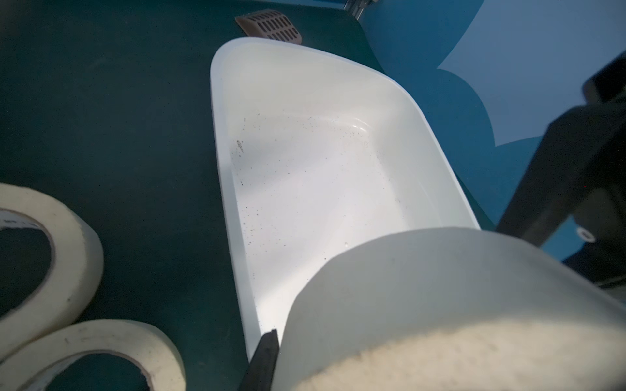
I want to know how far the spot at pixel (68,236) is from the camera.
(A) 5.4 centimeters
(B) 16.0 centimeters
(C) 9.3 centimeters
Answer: B
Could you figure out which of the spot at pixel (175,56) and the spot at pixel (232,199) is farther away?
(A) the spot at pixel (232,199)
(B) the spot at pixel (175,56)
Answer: B
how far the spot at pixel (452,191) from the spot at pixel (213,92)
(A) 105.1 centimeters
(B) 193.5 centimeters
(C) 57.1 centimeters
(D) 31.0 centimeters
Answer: D
